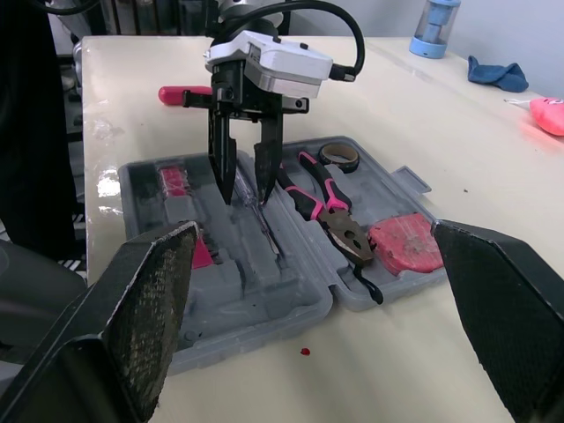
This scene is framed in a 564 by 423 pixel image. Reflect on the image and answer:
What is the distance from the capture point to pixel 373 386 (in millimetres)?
203

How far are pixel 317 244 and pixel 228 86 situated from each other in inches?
5.10

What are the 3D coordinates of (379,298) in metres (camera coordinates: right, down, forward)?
(0.064, 0.056, 0.222)

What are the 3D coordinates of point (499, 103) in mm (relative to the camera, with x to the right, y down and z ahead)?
(396, -195, 612)

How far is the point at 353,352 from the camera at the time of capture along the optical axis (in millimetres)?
219

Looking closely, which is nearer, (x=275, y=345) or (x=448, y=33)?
(x=275, y=345)

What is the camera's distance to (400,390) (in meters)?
0.203

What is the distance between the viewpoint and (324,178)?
12.84 inches

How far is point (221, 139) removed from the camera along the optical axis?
0.883ft

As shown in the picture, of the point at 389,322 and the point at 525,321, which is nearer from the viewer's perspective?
the point at 525,321

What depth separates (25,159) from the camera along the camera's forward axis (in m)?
0.846

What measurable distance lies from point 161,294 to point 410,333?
8.18 inches

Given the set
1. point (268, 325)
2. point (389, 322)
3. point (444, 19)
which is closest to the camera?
point (268, 325)

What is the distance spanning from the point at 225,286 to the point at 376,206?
16.4 cm

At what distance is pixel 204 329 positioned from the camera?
215mm

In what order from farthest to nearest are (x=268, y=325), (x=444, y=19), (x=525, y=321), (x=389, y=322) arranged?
(x=444, y=19), (x=389, y=322), (x=268, y=325), (x=525, y=321)

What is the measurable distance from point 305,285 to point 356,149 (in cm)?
19.3

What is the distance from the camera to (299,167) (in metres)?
0.355

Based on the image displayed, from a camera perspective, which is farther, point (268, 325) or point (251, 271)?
point (251, 271)

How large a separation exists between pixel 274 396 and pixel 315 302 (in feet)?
0.210

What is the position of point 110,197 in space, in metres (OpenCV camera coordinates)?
(-0.151, -0.012, 0.304)

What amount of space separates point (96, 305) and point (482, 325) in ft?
0.261

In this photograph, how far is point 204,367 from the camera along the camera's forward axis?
19.6 cm
